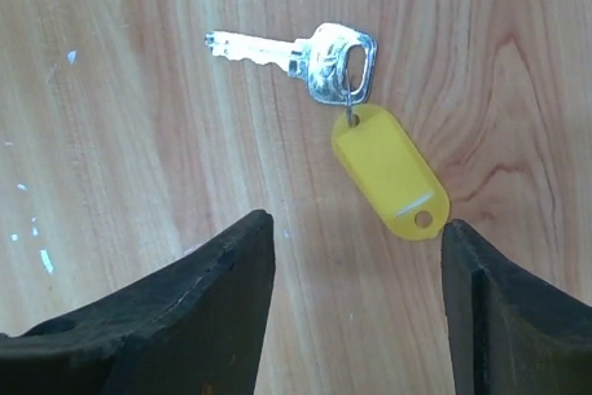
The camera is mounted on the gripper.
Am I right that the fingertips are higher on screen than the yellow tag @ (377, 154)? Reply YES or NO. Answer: NO.
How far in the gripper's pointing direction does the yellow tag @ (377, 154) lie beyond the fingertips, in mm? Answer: 32 mm.
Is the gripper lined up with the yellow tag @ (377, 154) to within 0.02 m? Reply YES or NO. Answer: YES.
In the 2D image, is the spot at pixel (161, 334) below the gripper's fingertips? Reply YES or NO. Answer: YES.
